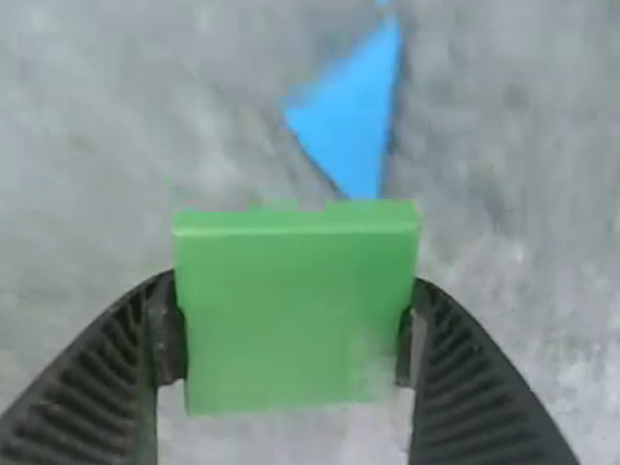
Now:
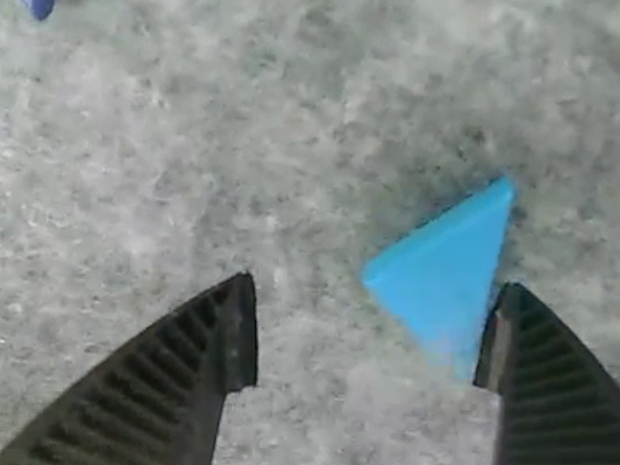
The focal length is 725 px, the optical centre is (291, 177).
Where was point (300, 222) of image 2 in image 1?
[211, 59]
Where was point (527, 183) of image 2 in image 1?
[401, 9]
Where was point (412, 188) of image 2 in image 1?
[307, 19]
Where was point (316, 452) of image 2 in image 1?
hidden
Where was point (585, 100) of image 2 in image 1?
out of view
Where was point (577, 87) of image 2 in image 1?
out of view
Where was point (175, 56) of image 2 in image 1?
out of view
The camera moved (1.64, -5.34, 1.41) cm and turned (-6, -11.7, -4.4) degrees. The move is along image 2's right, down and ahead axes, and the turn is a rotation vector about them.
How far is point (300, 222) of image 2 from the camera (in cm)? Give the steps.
Match in image 1: (211, 59)
Lens distortion: small
Without the rotation = (211, 59) rotated by (6, 11.7, 4.4) degrees = (372, -21)
Parallax in y = -21 - 222 = -243 px
Pixels from centre = -21 - 177 = -198 px
Depth = (focal length * move down - pixels from centre * move ahead) / parallax = (725 * (-5.34) - (-198) * 1.41) / (-243) = (-3871.5 - (-279.18)) / (-243) = -3592.32 / (-243) = 14.8 cm
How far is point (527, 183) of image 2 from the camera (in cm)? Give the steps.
Match in image 1: (401, 9)
Lens distortion: small
Without the rotation = (401, 9) rotated by (6, 11.7, 4.4) degrees = (583, -70)
Parallax in y = -70 - 183 = -253 px
Pixels from centre = -70 - 177 = -247 px
Depth = (focal length * move down - pixels from centre * move ahead) / parallax = (725 * (-5.34) - (-247) * 1.41) / (-253) = (-3871.5 - (-348.27)) / (-253) = -3523.23 / (-253) = 13.9 cm
